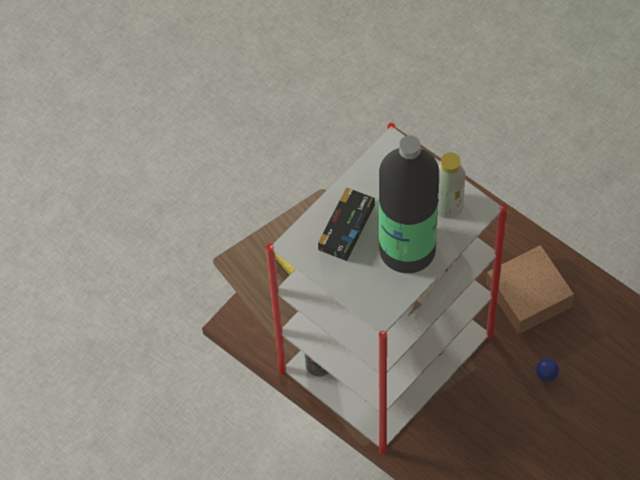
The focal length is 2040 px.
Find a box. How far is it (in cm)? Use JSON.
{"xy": [346, 224], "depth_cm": 314.9}
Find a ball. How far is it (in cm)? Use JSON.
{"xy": [547, 370], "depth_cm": 351.1}
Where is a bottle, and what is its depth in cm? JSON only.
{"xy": [451, 186], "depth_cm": 309.4}
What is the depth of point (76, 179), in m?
4.474
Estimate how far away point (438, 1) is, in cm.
467.2
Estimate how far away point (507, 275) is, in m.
3.585
